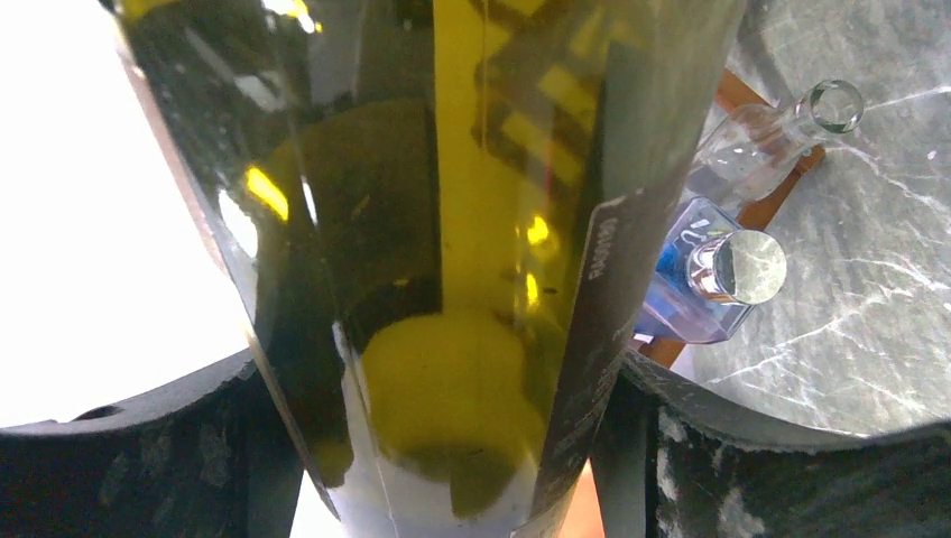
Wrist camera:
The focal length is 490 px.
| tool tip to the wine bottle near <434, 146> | 10.0 centimeters |
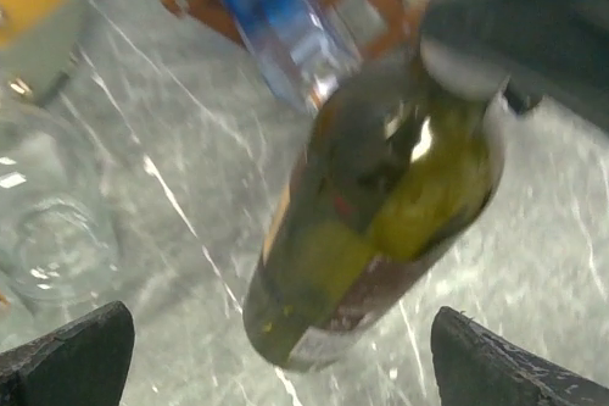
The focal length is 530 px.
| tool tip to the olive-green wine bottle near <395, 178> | 6.1 centimeters |
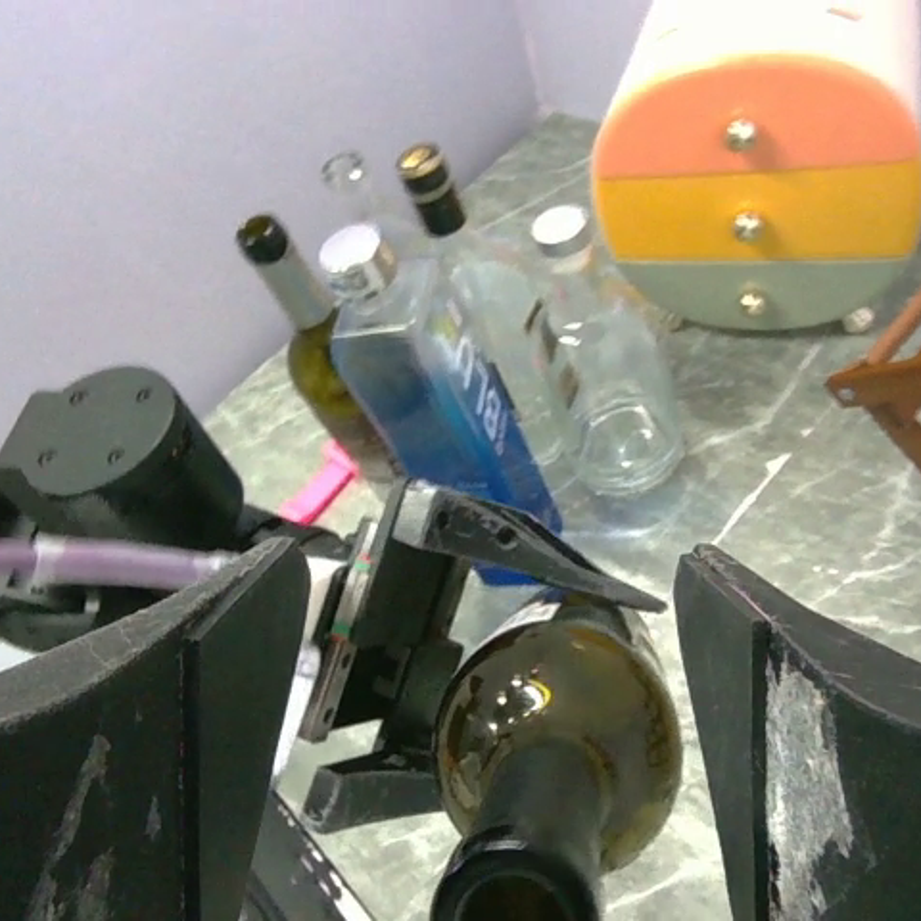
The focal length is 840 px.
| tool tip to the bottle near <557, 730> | 8.2 centimeters |
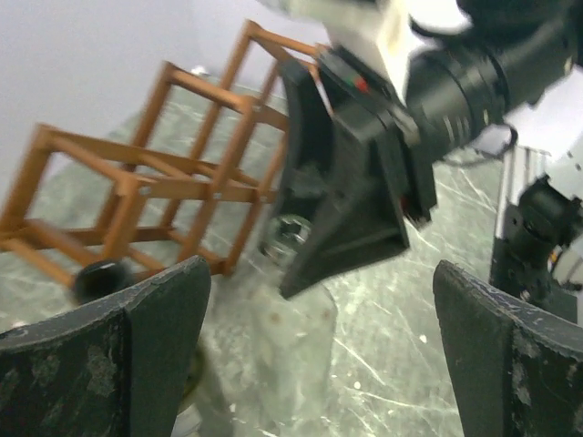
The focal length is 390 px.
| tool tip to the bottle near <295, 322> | 11.5 centimeters |
